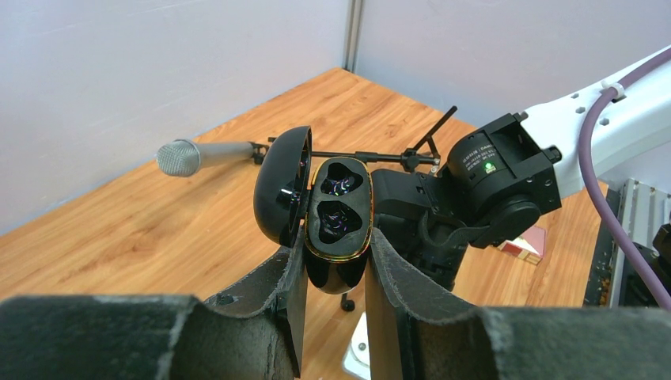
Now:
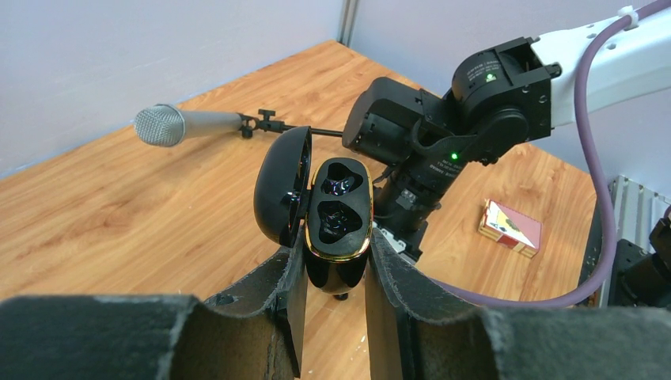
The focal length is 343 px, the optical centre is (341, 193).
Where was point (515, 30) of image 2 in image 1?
[509, 46]
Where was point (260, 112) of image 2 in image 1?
[270, 140]
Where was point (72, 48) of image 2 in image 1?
[104, 96]
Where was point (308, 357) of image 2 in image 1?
[317, 365]
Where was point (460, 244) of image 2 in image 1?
hidden
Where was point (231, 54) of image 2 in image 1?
[243, 88]
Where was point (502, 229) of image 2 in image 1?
hidden
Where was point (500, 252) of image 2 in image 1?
[504, 260]
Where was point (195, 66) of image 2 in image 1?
[210, 102]
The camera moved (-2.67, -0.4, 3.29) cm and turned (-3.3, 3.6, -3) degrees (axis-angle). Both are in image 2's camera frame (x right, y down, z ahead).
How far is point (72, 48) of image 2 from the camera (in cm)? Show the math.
Match in image 1: (104, 96)
Lens distortion: small
Corrected for the turn = (104, 96) rotated by (3.3, -3.6, 3) degrees = (72, 55)
Disparity in y = 55 - 48 = 7 px, too small to triangulate
Depth by eye: about 43.7 cm
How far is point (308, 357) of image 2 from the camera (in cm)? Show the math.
Match in image 1: (317, 365)
Lens distortion: small
Corrected for the turn = (317, 365) rotated by (3.3, -3.6, 3) degrees = (288, 340)
Disparity in x = 288 - 308 = -20 px
Pixels from centre = 288 - 341 = -53 px
Depth = (focal length * move right - pixels from centre * move ahead) / disparity = (343 * (-2.67) - (-53) * 3.29) / (-20) = (-915.81 - (-174.37)) / (-20) = -741.44 / (-20) = 37.1 cm
